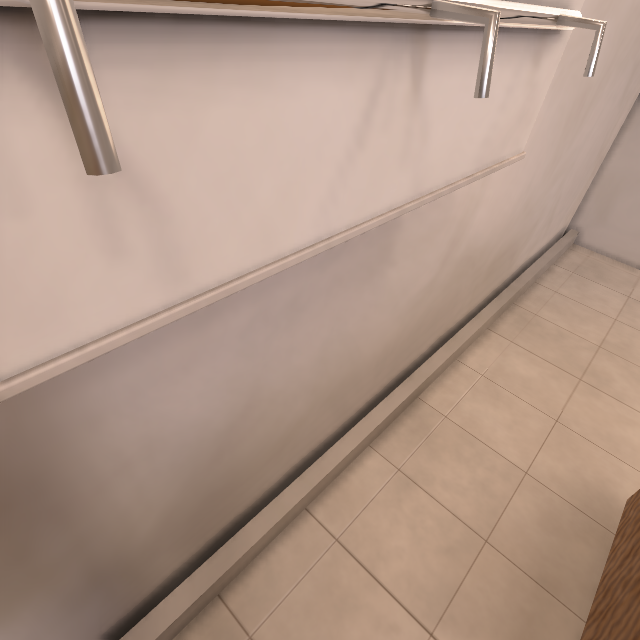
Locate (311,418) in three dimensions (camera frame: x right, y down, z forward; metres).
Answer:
(-0.022, 0.258, 1.078)

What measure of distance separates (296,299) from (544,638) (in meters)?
1.024

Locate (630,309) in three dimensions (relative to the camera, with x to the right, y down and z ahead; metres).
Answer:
(1.622, -0.055, 2.148)

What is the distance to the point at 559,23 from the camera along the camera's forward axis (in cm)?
50.3

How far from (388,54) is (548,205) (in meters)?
1.892

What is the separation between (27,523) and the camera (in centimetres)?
53.6

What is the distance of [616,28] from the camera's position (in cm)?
132.1

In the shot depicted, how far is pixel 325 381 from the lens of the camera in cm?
102.3

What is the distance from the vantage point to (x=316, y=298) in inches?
31.05

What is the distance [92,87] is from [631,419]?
1954mm

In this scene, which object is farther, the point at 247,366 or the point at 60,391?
the point at 247,366

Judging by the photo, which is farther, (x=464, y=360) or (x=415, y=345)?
(x=464, y=360)

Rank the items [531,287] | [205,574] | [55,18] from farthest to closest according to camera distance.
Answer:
[531,287], [205,574], [55,18]

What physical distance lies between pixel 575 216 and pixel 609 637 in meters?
2.436

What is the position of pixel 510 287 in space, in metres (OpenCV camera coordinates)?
(0.936, -0.160, 2.020)

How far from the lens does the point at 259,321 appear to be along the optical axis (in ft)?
2.262

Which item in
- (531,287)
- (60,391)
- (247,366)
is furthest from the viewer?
(531,287)

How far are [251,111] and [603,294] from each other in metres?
2.524

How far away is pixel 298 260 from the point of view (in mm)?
384

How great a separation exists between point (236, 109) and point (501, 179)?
1178 millimetres

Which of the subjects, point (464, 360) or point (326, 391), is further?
point (464, 360)

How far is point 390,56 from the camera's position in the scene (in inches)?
13.53

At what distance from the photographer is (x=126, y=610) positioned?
858mm
